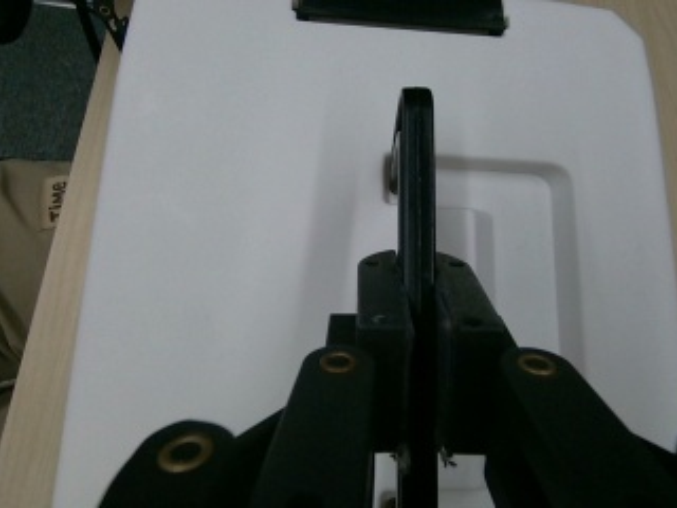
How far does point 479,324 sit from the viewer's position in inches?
3.09

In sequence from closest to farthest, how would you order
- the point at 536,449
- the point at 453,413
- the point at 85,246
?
the point at 536,449 < the point at 453,413 < the point at 85,246

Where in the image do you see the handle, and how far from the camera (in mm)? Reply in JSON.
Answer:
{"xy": [417, 168], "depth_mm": 103}

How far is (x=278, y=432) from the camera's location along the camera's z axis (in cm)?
5.9

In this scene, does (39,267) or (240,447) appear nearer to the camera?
(240,447)

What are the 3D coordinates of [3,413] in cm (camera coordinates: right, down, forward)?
(-28.8, 13.8, 41.0)

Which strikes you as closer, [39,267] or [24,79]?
[39,267]

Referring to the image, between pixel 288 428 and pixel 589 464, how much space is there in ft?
0.120

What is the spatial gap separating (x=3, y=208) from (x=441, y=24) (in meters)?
0.419

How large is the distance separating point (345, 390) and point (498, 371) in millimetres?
25

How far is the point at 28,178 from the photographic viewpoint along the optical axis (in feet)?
1.409

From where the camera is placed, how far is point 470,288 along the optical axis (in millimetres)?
91

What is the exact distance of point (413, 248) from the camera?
98mm

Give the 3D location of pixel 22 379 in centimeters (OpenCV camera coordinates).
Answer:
(-19.9, 8.0, 30.0)

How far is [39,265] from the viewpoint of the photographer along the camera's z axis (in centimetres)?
40.7

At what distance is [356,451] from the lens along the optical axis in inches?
2.18

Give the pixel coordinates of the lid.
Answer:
(233, 263)

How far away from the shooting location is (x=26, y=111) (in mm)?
1121

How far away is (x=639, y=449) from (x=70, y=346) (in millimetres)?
332
